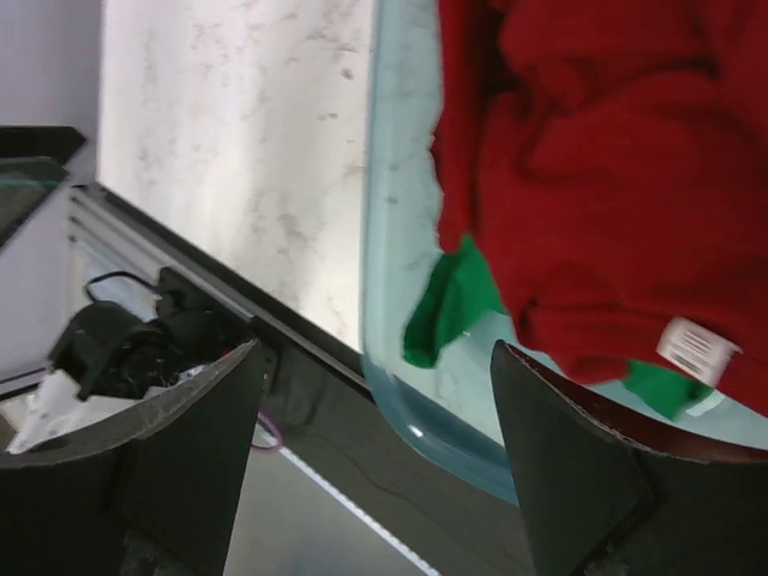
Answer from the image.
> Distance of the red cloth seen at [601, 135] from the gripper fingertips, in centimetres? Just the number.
14
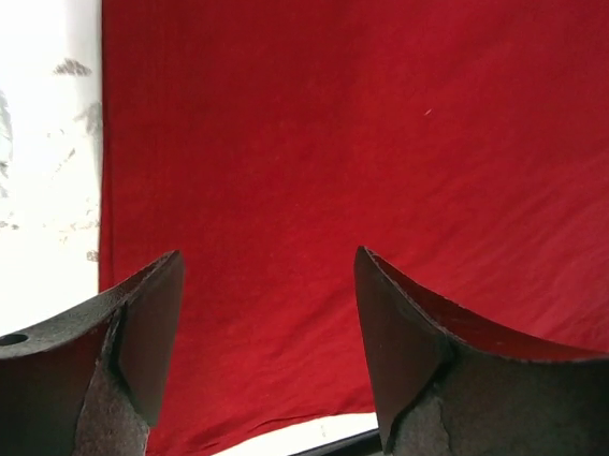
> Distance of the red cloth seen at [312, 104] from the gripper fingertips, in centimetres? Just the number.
10
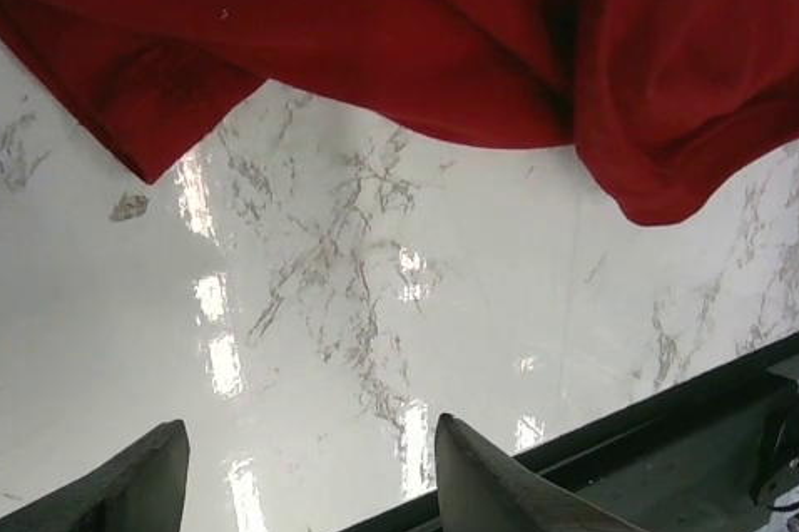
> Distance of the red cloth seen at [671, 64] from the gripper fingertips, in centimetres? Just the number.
16
